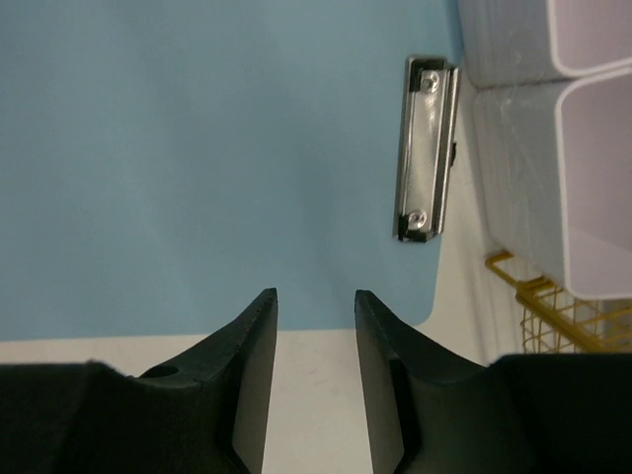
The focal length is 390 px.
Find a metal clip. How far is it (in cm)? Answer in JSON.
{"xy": [431, 81], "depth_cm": 20.1}
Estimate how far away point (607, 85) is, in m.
0.190
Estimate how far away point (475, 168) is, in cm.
22.3
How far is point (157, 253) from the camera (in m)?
0.217
